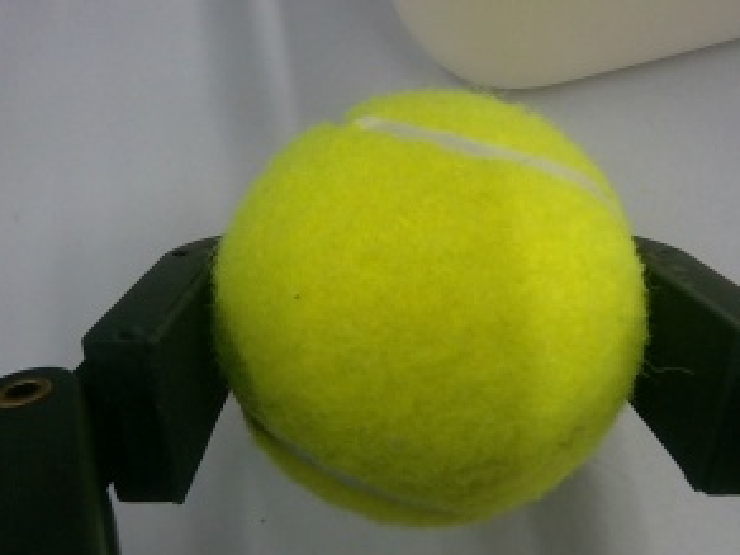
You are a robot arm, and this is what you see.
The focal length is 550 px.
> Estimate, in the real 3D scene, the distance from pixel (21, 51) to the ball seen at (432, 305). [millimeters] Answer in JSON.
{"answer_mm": 181}
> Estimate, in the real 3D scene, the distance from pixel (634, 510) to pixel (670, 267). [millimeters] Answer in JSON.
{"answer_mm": 63}
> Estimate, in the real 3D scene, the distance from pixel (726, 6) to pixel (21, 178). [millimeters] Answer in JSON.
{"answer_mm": 191}
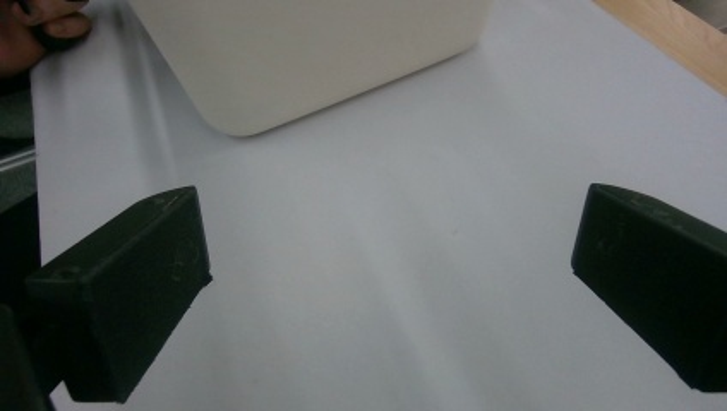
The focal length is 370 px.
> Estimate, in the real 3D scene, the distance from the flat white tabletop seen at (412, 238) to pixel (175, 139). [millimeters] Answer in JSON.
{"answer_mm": 197}
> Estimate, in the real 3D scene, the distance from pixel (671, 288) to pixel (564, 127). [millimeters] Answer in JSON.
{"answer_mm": 240}
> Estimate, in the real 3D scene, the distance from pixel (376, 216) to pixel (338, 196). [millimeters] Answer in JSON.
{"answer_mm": 30}
